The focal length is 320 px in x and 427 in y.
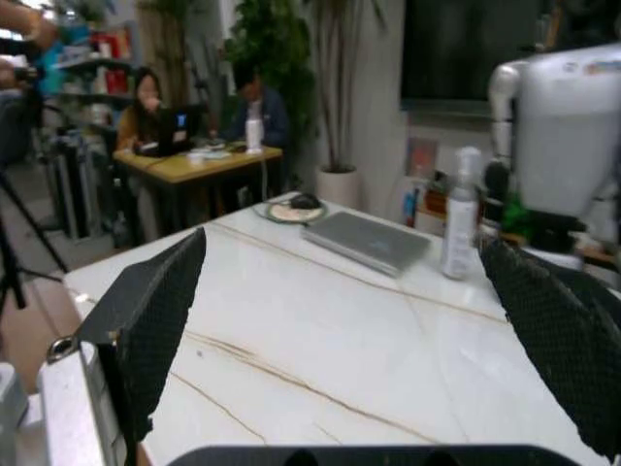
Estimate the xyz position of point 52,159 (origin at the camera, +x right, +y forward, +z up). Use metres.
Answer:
(-2.135, 2.609, 0.471)

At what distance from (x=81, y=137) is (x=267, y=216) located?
267.9 centimetres

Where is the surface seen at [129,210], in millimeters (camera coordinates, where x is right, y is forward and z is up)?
(-1313, 2305, 136)

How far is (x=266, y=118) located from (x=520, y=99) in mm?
1948

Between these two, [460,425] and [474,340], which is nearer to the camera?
[460,425]

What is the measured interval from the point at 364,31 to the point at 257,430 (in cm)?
277.4

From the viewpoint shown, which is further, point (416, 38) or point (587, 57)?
point (416, 38)

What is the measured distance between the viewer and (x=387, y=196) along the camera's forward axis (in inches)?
110.39

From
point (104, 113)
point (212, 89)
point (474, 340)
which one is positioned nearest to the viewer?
point (474, 340)

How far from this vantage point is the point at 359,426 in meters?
0.41

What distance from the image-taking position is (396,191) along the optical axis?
8.945ft

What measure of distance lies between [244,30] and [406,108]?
147.0cm

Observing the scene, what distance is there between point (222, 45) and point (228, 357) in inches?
121.13

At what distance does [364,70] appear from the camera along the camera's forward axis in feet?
9.03

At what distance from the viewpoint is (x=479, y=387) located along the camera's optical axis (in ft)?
1.48

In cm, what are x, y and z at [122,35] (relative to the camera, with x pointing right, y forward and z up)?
(-173.5, 292.5, 140.3)

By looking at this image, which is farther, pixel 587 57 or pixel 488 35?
pixel 488 35

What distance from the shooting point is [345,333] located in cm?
55.6

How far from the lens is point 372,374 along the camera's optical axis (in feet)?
1.56

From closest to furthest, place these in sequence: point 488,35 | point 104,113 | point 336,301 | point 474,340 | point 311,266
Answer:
point 474,340 < point 336,301 < point 311,266 < point 488,35 < point 104,113

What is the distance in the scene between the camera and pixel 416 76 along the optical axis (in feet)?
7.57

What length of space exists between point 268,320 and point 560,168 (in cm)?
71.4

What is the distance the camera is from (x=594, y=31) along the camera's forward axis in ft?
2.26
